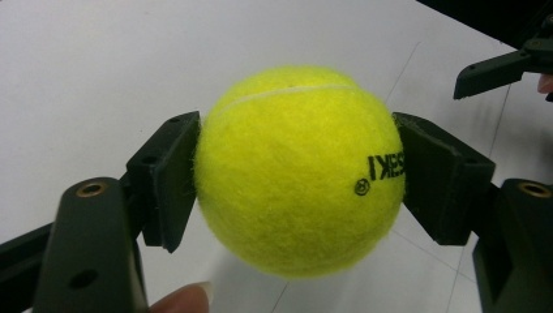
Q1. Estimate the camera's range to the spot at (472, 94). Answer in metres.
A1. That's 0.198 metres.

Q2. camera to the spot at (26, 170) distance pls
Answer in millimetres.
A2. I'd estimate 172 millimetres.

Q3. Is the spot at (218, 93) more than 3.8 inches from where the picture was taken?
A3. yes

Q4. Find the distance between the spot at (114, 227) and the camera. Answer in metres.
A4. Close to 0.061 metres.

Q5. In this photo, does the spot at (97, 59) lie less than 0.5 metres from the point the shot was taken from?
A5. yes

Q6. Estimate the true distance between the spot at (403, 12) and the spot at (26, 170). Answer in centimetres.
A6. My estimate is 35.3 centimetres.

